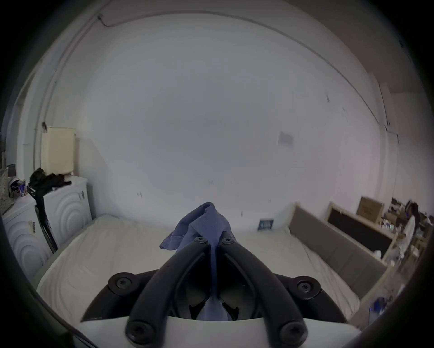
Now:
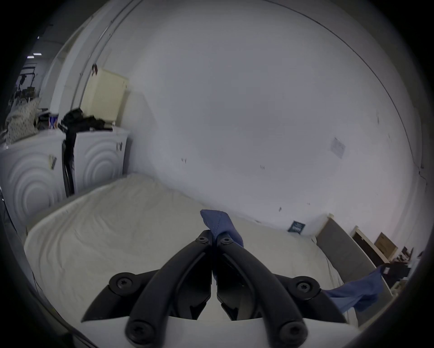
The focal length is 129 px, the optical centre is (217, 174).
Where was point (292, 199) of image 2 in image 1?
[251, 201]
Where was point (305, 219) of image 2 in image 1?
[272, 214]
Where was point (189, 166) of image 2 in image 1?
[145, 198]
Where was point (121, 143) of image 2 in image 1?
[82, 192]
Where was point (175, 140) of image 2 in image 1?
[126, 177]
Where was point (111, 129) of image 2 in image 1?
[70, 182]
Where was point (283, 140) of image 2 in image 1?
[224, 150]
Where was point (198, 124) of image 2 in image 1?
[141, 158]
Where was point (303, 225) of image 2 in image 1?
[271, 221]
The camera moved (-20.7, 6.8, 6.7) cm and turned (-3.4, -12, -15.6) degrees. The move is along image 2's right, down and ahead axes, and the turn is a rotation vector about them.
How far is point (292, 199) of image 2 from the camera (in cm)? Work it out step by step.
Match in image 1: (251, 201)
Lens distortion: too large to triangulate
Estimated depth ≈ 105.0 cm
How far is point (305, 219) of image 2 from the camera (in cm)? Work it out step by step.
Match in image 1: (272, 214)
Lens distortion: too large to triangulate
Estimated depth ≈ 107.5 cm
